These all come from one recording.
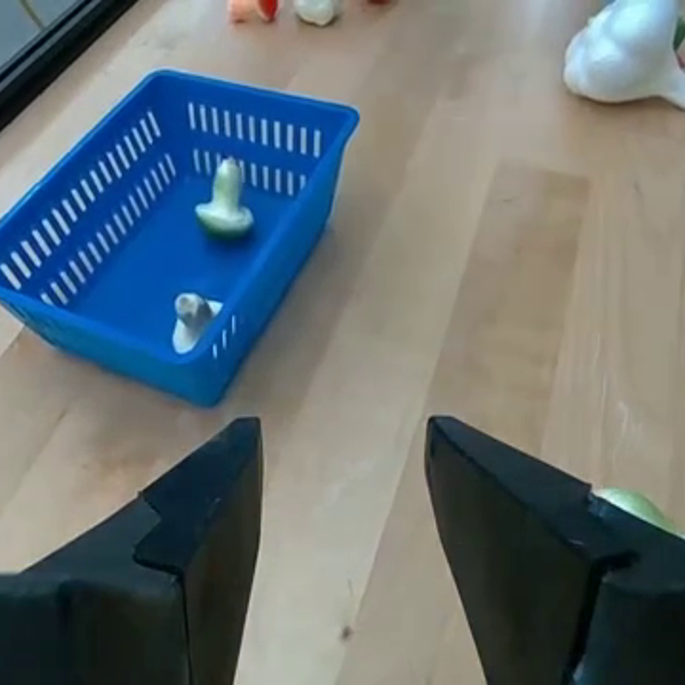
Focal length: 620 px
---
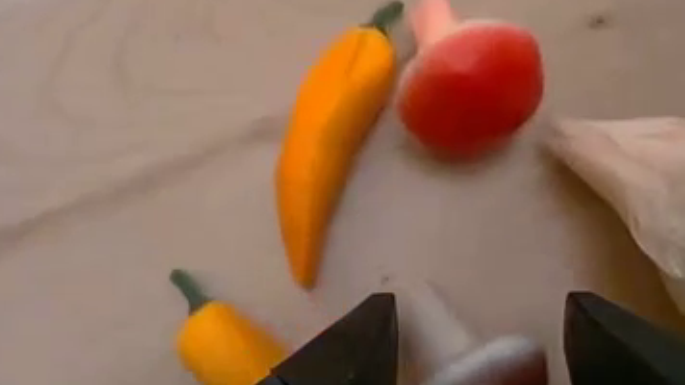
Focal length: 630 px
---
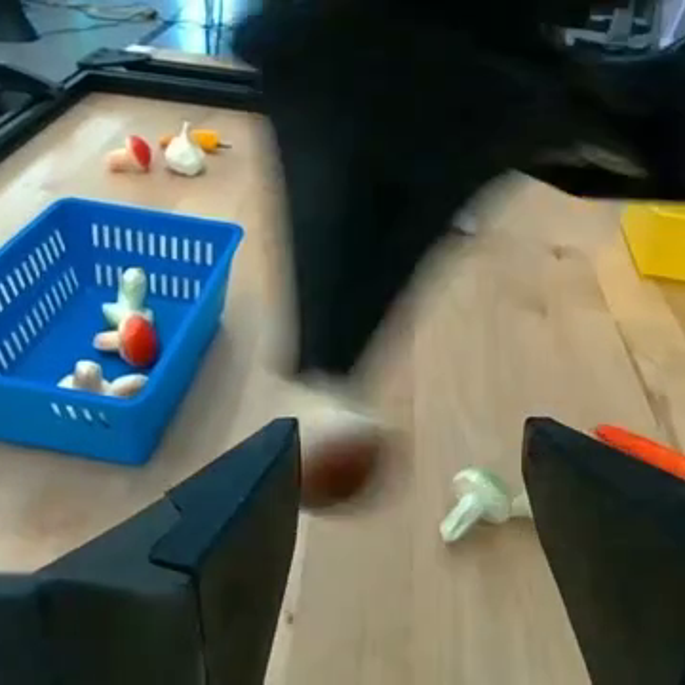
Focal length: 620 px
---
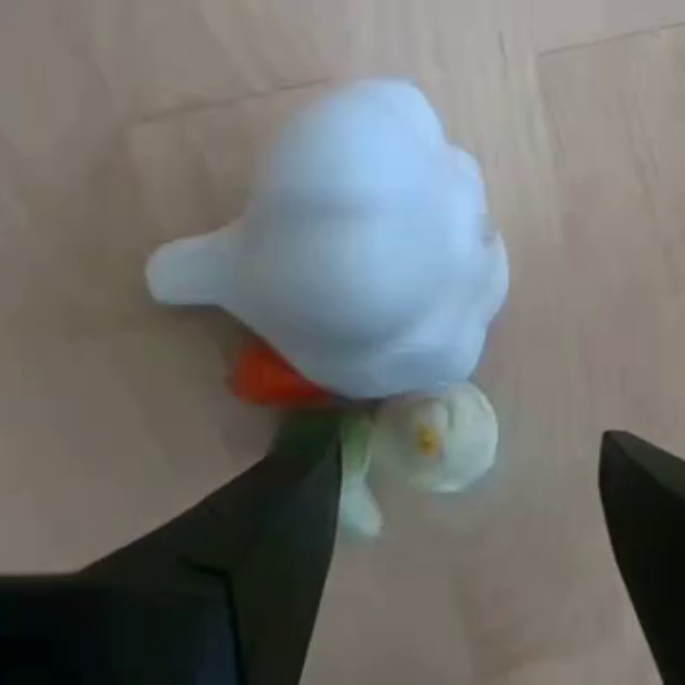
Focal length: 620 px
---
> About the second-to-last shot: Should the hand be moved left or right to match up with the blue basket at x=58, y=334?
Left.
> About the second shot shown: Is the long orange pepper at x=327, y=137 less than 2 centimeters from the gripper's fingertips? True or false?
False.
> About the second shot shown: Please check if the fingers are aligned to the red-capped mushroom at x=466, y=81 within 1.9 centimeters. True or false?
False.
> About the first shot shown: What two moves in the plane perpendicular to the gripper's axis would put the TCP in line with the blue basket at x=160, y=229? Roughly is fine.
Left 8 centimeters and up 0 centimeters.
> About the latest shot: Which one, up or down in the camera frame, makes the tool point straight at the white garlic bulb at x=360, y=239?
Up.
